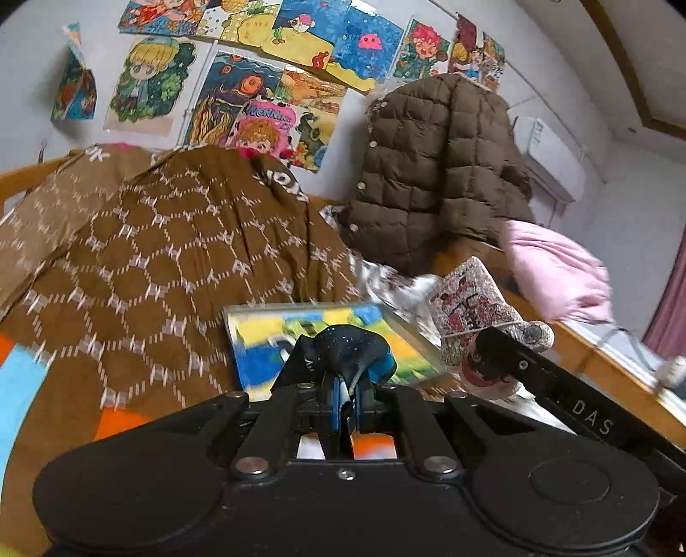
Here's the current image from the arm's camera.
How far away from the viewer does the spot at pixel (324,281) sit? Measure in centimeters. Number only.
68.2
How far back is the spot at pixel (311,167) relative to the spot at pixel (516,233), as seen by the camera? Measure in centimeters. Number only.
50.7
Tell me the distance between the spot at pixel (311,167) and the spot at pixel (516,233). Measure in centimeters. Number only.
80.8
